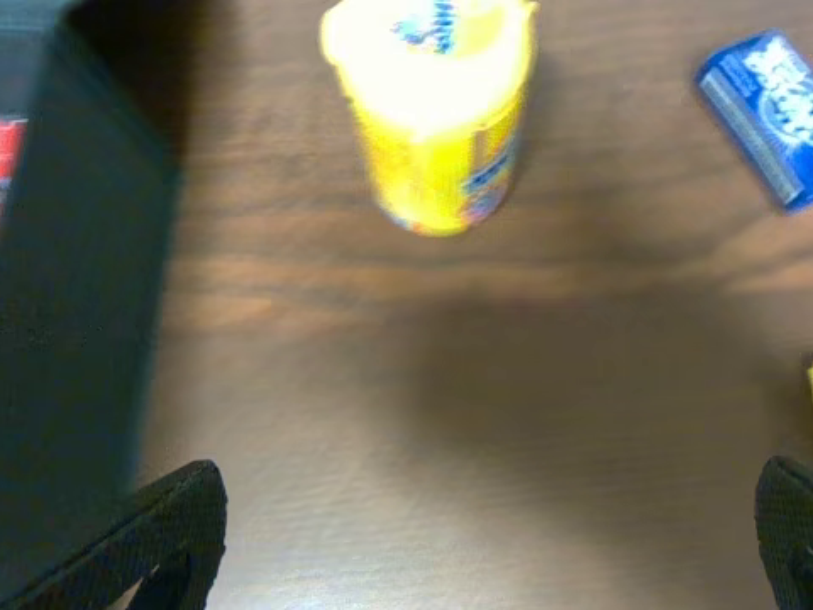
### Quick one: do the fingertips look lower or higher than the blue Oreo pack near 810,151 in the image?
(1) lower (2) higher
1

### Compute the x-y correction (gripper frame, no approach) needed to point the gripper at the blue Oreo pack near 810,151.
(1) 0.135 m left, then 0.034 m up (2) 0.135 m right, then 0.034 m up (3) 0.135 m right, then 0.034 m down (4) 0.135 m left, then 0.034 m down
2

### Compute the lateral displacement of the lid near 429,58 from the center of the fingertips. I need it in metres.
0.015 m left

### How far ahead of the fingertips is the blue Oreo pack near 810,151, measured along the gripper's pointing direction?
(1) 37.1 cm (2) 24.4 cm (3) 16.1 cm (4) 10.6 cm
3

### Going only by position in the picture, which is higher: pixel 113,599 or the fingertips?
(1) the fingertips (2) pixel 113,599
1

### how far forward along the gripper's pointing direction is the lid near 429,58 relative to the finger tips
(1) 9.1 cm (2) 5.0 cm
1

